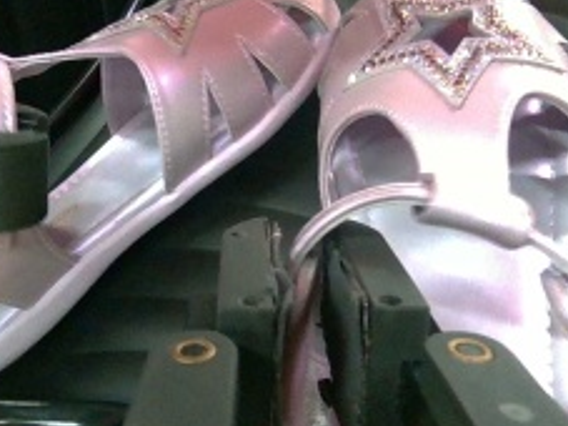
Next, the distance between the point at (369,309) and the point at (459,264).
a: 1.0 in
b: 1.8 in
b
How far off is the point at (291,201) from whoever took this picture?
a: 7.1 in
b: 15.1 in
a
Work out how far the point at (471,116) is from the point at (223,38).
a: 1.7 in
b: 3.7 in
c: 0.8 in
b
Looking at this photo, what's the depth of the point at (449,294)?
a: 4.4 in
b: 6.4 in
a
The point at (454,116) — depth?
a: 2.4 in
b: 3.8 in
b
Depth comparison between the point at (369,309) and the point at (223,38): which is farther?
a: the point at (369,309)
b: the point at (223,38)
b
